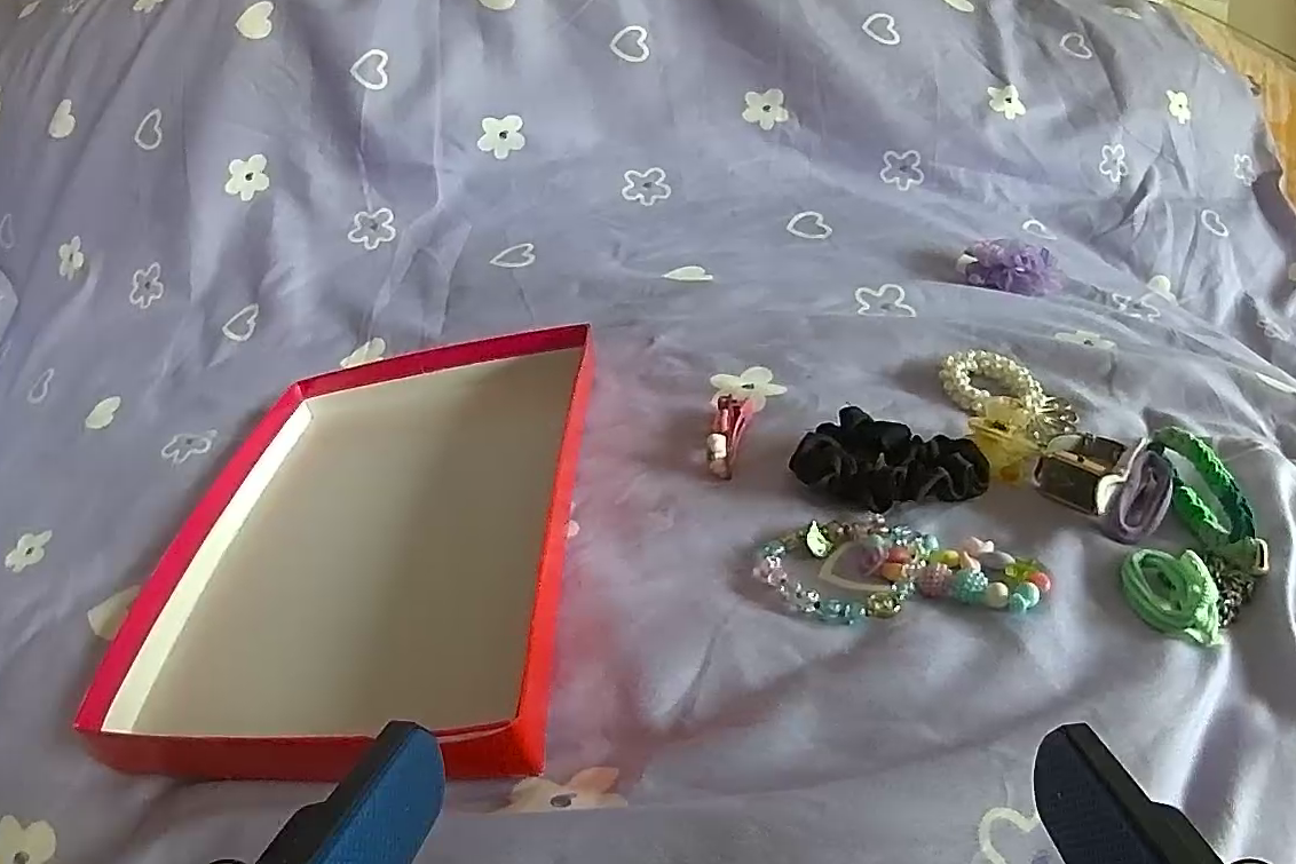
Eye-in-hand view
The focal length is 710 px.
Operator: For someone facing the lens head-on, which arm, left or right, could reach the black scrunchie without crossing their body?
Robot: left
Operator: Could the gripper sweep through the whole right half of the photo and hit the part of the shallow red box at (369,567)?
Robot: no
